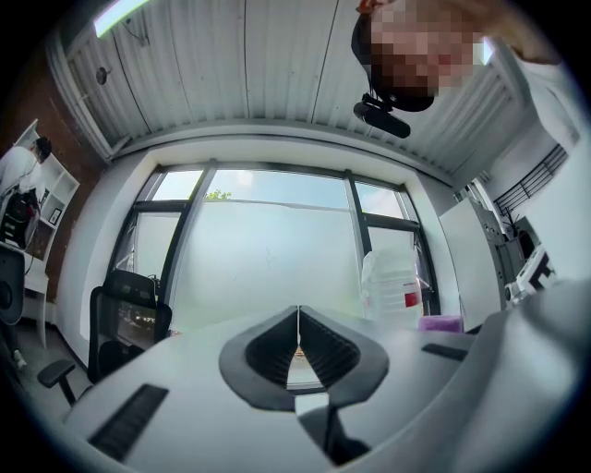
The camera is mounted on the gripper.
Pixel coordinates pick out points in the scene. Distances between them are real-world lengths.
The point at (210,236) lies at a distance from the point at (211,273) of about 34.9 centimetres.
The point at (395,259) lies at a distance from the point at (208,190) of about 173.1 centimetres.
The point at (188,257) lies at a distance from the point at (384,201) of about 223.8 centimetres.
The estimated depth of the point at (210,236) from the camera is 114.6 centimetres.
